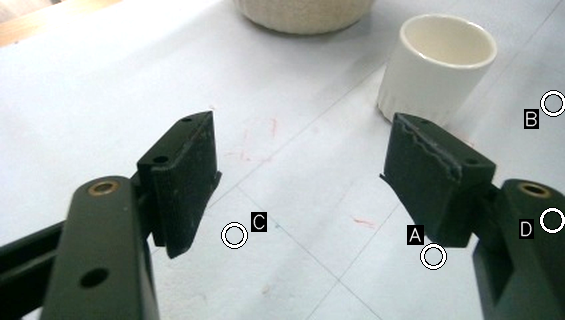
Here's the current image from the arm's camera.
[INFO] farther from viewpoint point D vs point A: Point A.
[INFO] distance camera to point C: 7.2 in.
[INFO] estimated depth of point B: 10.0 in.
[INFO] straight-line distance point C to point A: 4.8 in.
